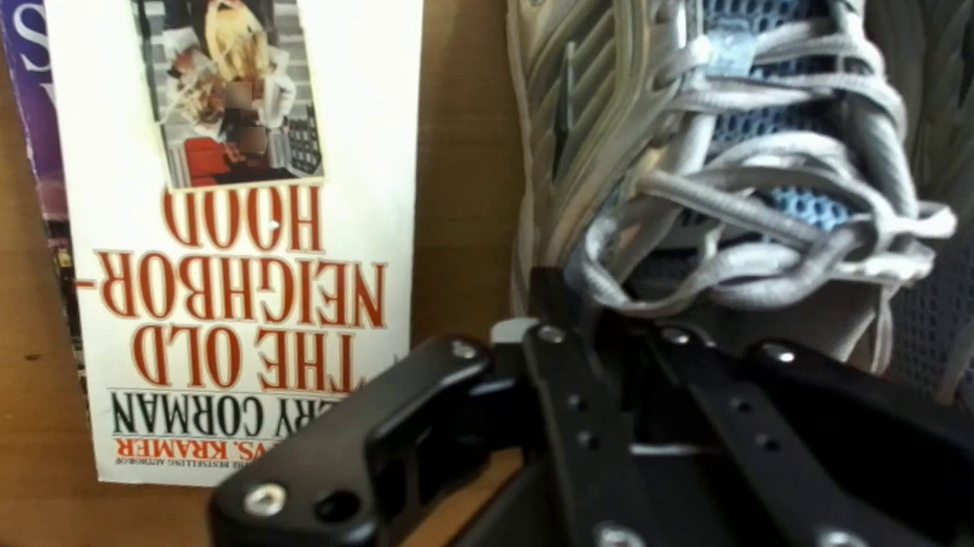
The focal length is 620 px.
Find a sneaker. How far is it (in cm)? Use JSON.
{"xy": [726, 213], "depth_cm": 12.8}
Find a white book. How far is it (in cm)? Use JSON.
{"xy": [236, 40], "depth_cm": 17.9}
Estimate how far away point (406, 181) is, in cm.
19.2
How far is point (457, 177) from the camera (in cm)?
23.9
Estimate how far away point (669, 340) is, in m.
0.125
